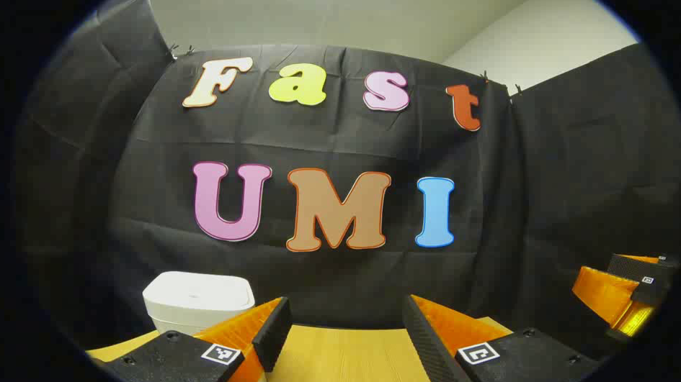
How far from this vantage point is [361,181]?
734 mm

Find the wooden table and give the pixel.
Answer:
[350,368]

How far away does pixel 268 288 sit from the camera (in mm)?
693

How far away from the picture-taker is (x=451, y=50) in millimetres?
1480

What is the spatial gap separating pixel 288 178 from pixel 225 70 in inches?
26.13

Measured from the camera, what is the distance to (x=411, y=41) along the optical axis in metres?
1.52

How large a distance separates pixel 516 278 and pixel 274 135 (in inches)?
40.68

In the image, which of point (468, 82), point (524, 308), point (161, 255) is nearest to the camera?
point (524, 308)

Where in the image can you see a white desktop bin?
(198,298)

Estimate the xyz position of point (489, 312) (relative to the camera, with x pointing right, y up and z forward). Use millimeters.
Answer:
(546, -516, 593)

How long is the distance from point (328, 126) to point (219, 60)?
689 mm

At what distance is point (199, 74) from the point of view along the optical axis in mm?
763

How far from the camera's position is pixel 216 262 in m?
0.68

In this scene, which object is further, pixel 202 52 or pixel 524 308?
pixel 202 52

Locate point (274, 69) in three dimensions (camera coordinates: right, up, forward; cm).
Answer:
(-28.1, 57.1, 79.1)

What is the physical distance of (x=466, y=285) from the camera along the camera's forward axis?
2.165ft

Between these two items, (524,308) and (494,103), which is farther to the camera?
(494,103)

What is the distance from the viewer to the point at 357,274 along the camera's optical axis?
725mm

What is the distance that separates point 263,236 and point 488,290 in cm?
81.8
